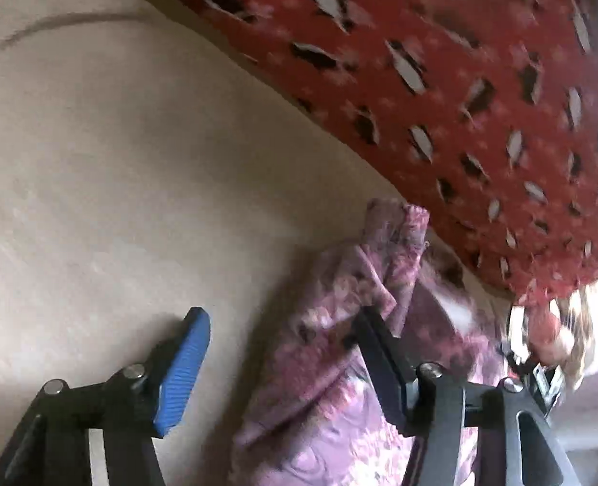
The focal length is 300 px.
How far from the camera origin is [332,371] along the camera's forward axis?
10.7cm

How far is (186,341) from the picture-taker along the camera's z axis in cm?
8.6

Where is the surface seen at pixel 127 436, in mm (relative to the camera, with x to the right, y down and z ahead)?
(-38, 43, 47)

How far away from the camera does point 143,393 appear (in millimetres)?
61

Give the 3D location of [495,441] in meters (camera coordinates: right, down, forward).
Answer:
(0.053, 0.053, 0.053)

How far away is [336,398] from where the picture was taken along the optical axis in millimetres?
104

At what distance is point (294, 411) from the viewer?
102 mm

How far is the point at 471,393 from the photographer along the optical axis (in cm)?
6.6

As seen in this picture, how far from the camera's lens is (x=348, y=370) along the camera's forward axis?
0.107m

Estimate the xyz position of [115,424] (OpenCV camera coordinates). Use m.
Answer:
(-0.042, 0.043, 0.050)

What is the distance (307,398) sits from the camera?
0.103 meters

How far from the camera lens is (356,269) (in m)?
0.126
